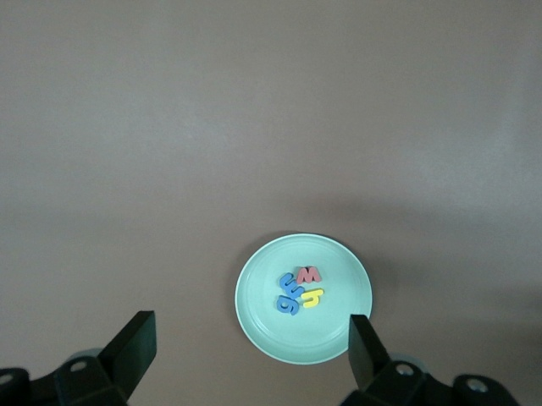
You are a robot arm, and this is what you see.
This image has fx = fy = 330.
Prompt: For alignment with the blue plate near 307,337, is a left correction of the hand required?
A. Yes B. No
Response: B.

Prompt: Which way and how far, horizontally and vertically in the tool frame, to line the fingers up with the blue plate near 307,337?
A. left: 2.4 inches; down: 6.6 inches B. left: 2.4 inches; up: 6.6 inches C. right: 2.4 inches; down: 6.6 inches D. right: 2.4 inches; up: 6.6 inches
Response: C.

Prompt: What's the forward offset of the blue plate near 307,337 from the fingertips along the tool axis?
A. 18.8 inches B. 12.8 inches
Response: B.

